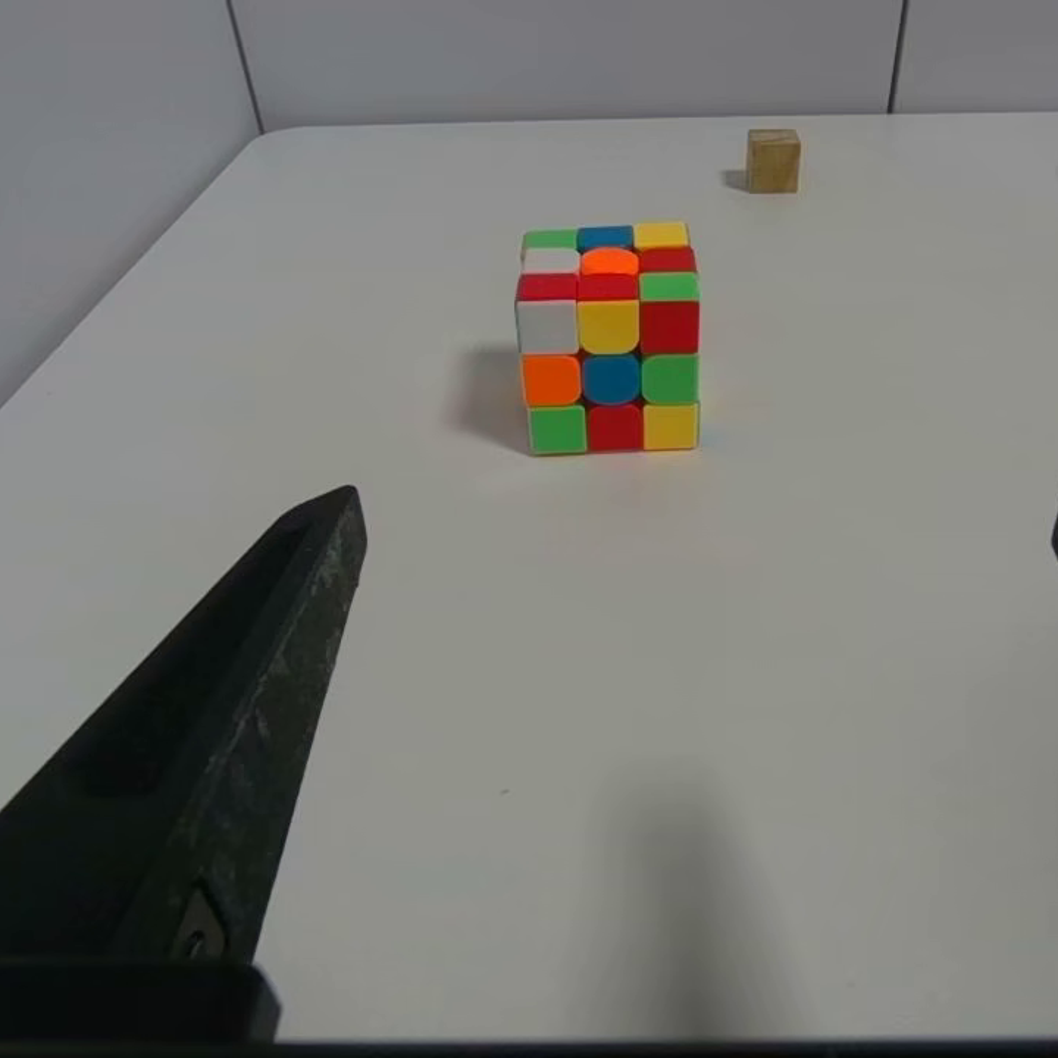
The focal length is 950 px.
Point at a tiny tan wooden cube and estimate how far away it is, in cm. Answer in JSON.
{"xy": [772, 166], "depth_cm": 48.6}
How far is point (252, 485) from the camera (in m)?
0.307
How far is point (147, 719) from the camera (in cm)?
8.2
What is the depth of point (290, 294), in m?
0.418
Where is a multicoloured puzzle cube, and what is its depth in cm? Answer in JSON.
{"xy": [609, 276], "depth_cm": 29.0}
